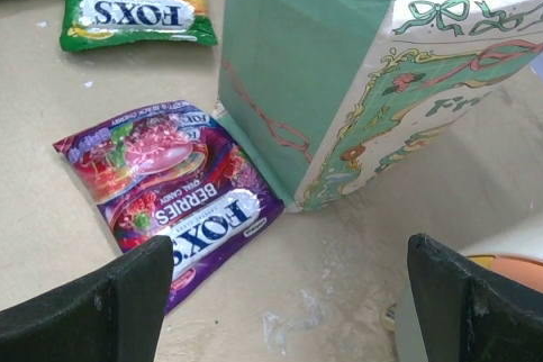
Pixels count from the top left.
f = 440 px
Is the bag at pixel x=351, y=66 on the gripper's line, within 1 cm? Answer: nope
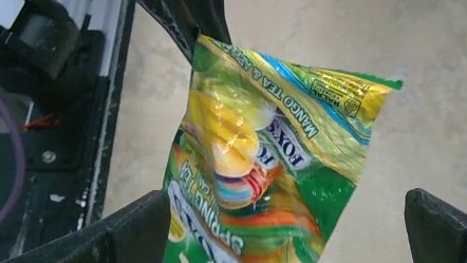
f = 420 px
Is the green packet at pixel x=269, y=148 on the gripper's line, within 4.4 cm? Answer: yep
